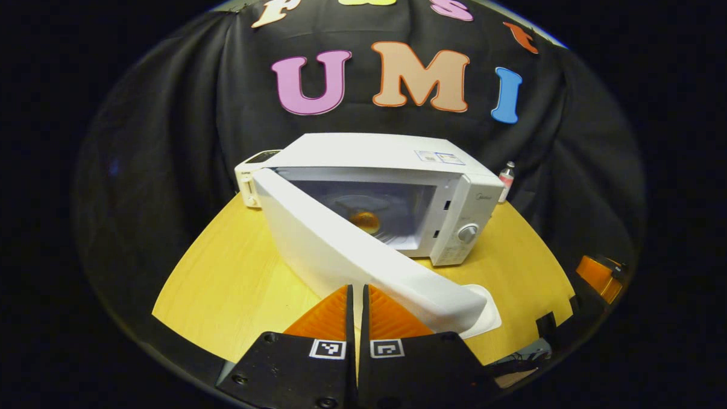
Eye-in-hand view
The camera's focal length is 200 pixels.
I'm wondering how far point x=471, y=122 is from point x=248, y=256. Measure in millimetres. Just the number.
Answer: 833
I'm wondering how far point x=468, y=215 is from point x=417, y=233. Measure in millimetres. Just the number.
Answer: 123
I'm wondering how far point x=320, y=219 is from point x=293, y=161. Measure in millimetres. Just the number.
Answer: 157
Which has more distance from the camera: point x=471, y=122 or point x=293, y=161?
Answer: point x=471, y=122
